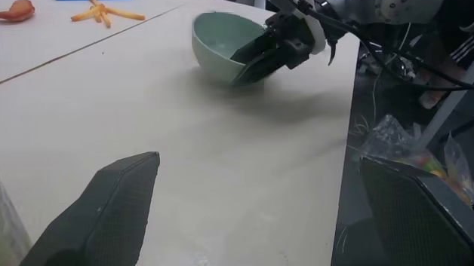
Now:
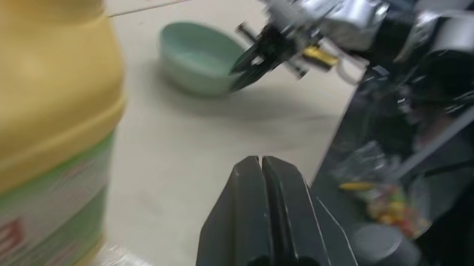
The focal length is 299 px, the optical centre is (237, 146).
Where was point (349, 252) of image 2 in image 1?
on the gripper
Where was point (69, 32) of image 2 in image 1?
out of view
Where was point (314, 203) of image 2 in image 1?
on the gripper
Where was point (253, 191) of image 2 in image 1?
on the gripper
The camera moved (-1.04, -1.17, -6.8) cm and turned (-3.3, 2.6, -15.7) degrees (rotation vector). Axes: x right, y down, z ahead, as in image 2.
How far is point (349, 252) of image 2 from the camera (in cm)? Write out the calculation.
In image 1: it moves with the camera, so can't triangulate
Depth by eye ≈ 6.3 cm
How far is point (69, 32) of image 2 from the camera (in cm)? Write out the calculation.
In image 1: out of view, so can't triangulate
Depth by eye ≈ 10.2 cm
